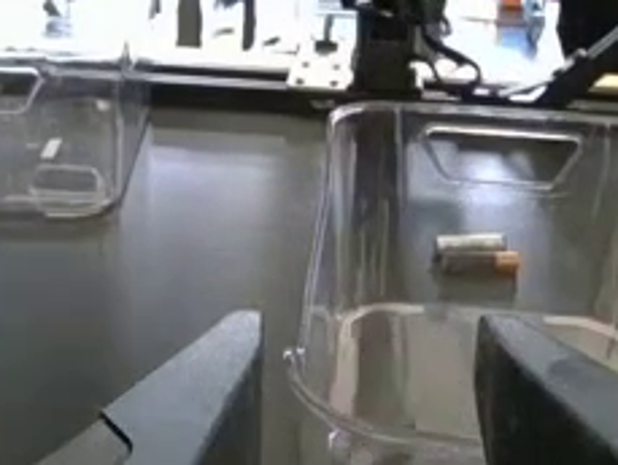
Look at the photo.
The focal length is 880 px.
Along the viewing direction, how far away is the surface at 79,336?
0.403 meters
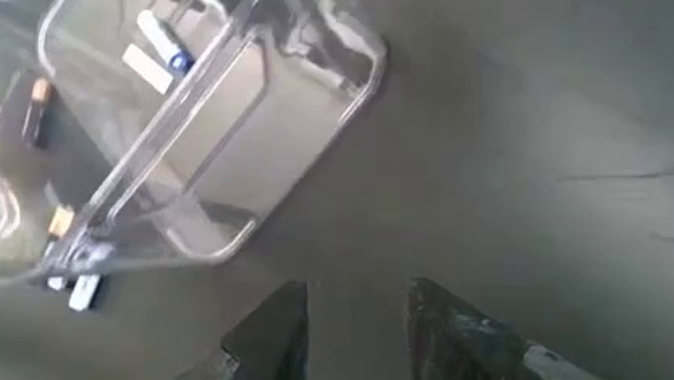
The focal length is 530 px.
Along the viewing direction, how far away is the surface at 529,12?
0.221 meters
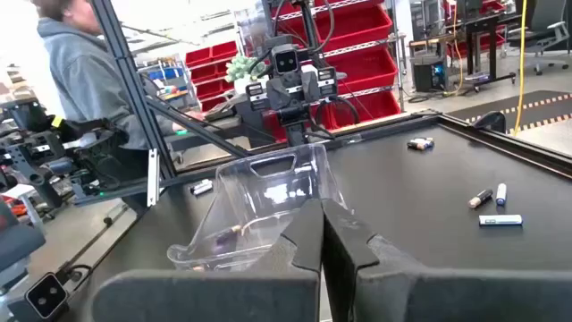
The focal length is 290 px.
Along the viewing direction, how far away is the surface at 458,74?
4.101 meters
